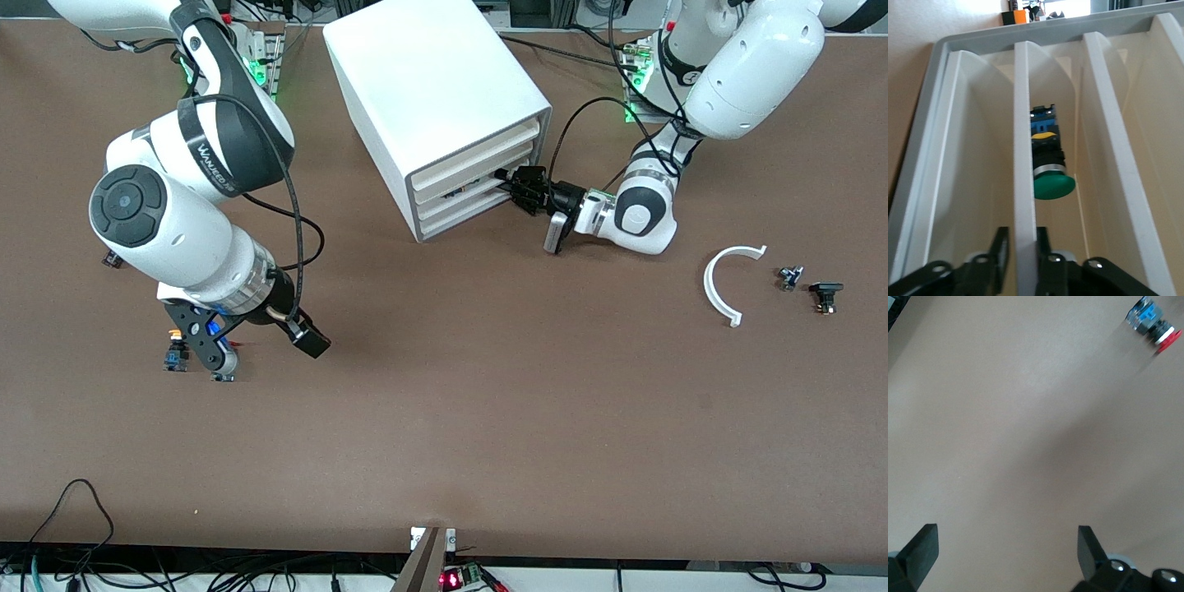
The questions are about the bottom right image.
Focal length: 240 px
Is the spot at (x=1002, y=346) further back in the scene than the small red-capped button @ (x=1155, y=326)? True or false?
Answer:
True
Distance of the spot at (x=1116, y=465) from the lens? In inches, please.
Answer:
17
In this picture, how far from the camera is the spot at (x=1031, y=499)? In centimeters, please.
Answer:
47
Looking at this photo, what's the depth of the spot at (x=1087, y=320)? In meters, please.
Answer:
0.39
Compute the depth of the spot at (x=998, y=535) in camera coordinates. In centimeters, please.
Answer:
50
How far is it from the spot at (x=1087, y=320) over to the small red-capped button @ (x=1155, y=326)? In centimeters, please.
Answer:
10
